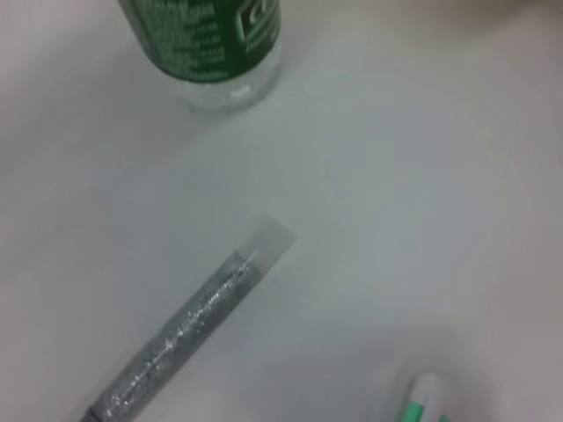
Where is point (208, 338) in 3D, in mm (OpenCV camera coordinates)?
(-31, 49, 207)

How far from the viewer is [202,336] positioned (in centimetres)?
20.7

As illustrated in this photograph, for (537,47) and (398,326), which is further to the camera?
(537,47)

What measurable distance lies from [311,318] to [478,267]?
2.71 inches

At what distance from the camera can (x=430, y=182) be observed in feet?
0.734

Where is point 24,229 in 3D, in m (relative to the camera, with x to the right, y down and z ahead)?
(-0.110, 0.007, 0.225)

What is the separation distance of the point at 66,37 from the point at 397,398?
0.714 feet

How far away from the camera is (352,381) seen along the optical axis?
20.0 centimetres

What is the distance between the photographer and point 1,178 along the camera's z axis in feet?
0.763

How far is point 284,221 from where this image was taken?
8.70 inches

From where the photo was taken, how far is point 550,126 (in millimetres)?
230

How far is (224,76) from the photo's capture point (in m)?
0.206

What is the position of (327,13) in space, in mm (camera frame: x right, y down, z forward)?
(19, -94, 252)

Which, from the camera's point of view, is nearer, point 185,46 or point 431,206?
point 185,46

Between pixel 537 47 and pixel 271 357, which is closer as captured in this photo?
pixel 271 357

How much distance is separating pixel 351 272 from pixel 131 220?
0.308ft

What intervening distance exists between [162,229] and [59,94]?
0.083 meters

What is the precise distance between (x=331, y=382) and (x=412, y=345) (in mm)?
34

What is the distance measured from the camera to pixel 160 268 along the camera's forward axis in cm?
21.7

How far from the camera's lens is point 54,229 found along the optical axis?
22.4cm

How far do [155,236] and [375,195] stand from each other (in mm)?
93
